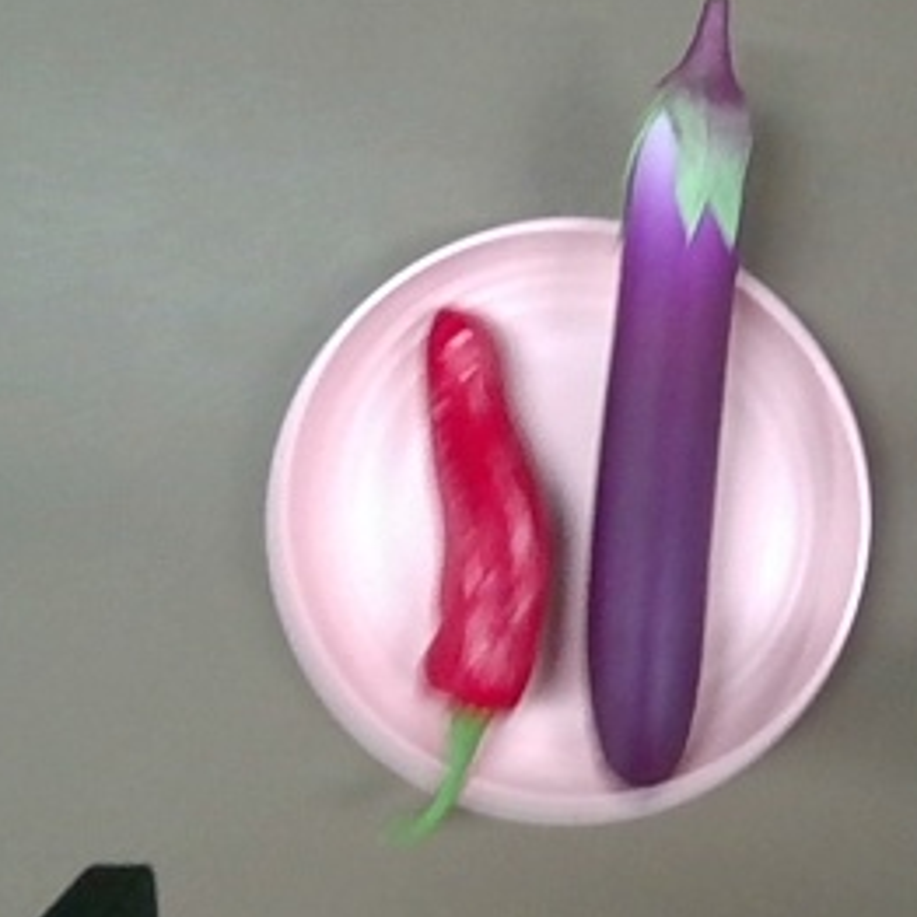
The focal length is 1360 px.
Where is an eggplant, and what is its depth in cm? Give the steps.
Pixel: (673, 449)
Endpoints: (628, 786), (702, 12)
Apparent size = sqrt((702 - 628)^2 + (786 - 12)^2) = 778 px
Actual size ≈ 24.8 cm
Depth = focal length * actual size / apparent size = 1360 * 24.8 / 778 = 43.4 cm
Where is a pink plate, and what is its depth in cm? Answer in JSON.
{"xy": [792, 519], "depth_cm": 46.3}
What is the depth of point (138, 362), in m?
0.47
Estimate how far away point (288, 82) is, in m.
0.47
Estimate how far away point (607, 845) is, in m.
0.48
